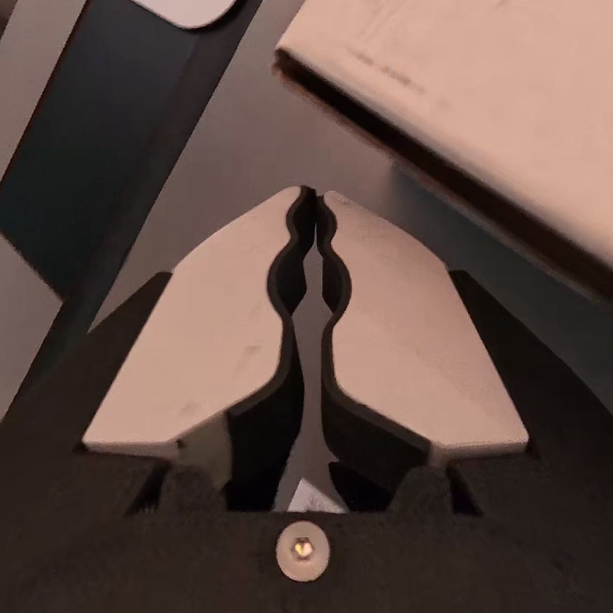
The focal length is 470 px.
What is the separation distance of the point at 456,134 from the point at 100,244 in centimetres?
23.8

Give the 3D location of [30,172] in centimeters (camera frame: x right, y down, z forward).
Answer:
(-16.9, -8.6, 28.2)

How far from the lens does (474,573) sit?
2.10 inches

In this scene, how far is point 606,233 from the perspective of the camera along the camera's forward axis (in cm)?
5.4

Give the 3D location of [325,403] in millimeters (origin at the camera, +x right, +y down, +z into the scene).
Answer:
(3, 14, 80)

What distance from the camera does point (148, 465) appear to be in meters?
0.07

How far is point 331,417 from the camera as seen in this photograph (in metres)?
0.08

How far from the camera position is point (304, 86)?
8.9 cm

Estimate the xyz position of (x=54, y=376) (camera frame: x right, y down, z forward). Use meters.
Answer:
(-0.040, 0.010, 0.078)

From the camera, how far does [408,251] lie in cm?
10.0

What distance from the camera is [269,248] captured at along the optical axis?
0.333 feet

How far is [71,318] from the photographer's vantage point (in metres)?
0.27

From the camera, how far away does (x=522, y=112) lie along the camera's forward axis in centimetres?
6.0
